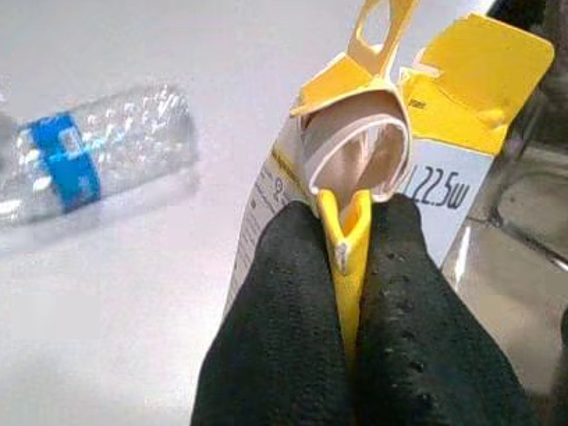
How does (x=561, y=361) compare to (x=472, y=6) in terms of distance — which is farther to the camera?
(x=561, y=361)

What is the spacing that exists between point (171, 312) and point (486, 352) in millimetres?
207

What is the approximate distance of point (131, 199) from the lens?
327 millimetres

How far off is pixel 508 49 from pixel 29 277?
0.815 feet

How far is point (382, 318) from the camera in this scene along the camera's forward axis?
0.07 m

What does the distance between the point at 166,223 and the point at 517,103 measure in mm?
218

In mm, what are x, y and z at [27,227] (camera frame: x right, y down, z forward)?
(-143, 8, 316)

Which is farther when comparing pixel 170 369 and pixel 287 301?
pixel 170 369

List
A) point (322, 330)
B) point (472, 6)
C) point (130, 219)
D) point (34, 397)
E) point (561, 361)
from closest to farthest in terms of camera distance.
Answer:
point (322, 330) < point (34, 397) < point (130, 219) < point (472, 6) < point (561, 361)

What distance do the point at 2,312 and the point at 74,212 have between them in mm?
75

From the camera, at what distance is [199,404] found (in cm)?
6.4

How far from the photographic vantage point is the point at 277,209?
11.9 centimetres

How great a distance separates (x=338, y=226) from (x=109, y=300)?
207 mm

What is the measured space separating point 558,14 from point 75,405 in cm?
111.7

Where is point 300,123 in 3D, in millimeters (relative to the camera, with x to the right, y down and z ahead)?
(3, -17, 107)

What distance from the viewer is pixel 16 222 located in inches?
12.42

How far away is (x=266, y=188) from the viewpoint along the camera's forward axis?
12.9cm

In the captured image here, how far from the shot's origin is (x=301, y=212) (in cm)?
9.0

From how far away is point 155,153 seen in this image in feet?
1.08

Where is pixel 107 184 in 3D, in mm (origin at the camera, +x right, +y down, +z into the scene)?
(-100, -16, 323)

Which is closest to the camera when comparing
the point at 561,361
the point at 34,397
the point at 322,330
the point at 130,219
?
the point at 322,330

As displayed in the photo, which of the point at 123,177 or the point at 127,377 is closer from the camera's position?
the point at 127,377

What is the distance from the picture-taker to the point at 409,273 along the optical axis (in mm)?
74
